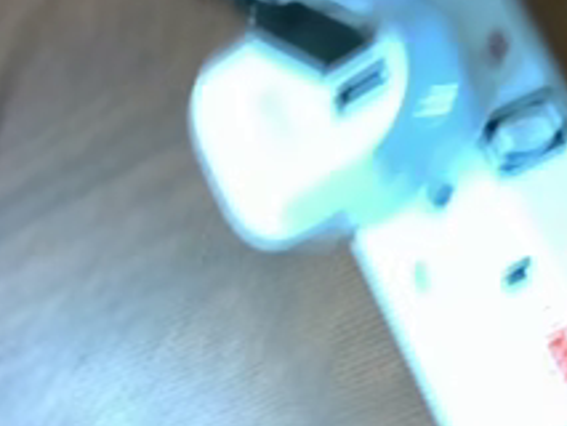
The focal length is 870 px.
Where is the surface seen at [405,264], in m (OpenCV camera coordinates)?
(0.032, 0.013, 0.224)

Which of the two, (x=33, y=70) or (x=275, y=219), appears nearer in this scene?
(x=275, y=219)

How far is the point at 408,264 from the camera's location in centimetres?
22.3

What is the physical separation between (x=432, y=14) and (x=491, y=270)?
65 millimetres

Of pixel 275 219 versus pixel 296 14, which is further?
pixel 275 219

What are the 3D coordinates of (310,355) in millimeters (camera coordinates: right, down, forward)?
(9, 43, 264)

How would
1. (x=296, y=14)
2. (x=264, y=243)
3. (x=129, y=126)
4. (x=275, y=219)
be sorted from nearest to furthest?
(x=296, y=14) < (x=275, y=219) < (x=264, y=243) < (x=129, y=126)

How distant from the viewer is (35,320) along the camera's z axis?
31.2cm

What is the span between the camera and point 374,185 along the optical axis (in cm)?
20.1

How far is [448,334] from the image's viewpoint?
0.218 metres

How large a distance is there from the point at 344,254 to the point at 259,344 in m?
0.040

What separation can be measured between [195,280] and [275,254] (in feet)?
0.095

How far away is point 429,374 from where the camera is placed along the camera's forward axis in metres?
0.220

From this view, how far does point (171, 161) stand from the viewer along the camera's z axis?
0.288 metres

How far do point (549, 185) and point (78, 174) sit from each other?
162 millimetres

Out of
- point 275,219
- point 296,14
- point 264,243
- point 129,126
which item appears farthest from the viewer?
point 129,126

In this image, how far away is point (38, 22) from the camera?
0.314 meters

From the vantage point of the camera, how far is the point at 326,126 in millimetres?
198

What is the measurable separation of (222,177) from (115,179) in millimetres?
92

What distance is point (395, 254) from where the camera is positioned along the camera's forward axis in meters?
0.225

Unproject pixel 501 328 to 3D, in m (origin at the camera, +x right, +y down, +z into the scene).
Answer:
(0.054, 0.029, 0.211)

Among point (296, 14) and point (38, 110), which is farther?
point (38, 110)

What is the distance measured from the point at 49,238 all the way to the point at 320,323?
0.101 meters
